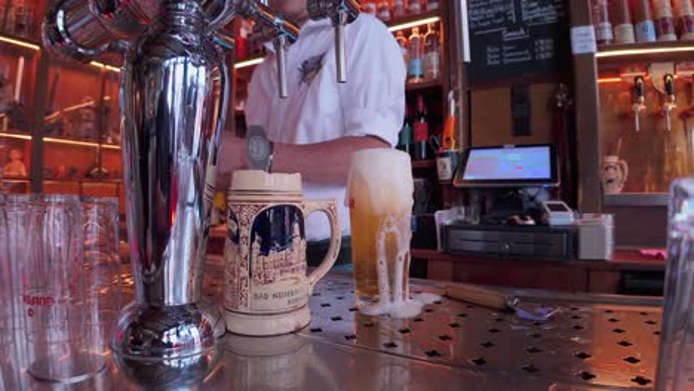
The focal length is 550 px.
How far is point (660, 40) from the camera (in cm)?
165.8
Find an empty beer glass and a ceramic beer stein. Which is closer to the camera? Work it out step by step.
Empty beer glass: at (57, 292), depth ≈ 47.3 cm
Ceramic beer stein: at (272, 254), depth ≈ 53.8 cm
Compare the depths: 47.3 < 53.8
Closer to the camera: empty beer glass
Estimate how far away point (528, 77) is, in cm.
182.4
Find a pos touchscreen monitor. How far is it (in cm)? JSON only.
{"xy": [509, 166], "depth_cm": 163.6}
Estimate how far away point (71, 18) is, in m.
0.551
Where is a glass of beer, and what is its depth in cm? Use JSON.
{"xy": [380, 227], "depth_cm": 60.6}
